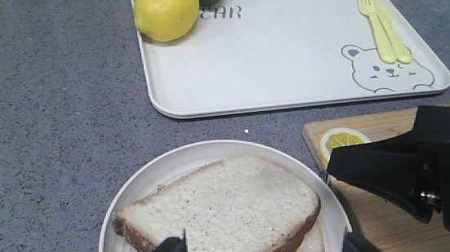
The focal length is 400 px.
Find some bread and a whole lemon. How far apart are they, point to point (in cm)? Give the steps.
Bread: pixel (221, 214), depth: about 29.5 cm
Whole lemon: pixel (165, 12), depth: about 44.5 cm
Gap across the image: about 21.9 cm
Depth gap = 44.5 - 29.5 = 15.0 cm
Straight-line distance = sqrt(gap across the image^2 + depth gap^2) = sqrt(21.9^2 + 15.0^2) = 26.5 cm
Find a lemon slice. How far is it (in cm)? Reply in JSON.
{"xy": [343, 139], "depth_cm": 40.3}
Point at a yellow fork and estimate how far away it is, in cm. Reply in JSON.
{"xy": [380, 41], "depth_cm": 54.5}
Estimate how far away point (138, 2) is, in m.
0.450
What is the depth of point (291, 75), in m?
0.482
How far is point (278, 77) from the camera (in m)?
0.476
